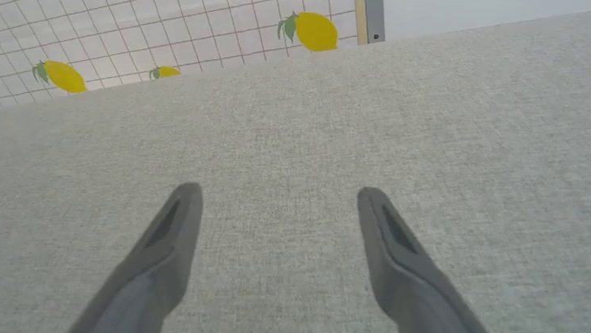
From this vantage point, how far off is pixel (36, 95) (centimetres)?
90.0 centimeters
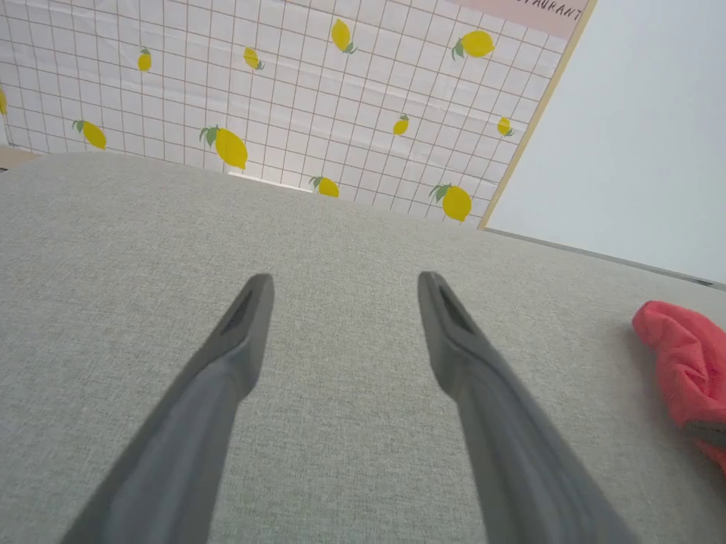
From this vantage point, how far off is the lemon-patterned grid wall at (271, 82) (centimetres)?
77.9 centimeters
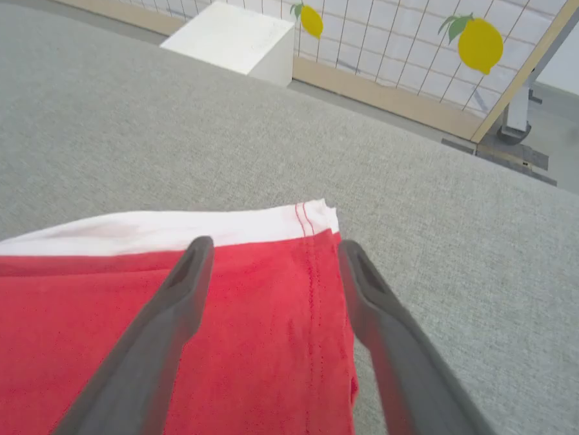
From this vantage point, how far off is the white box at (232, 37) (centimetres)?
67.3 centimeters
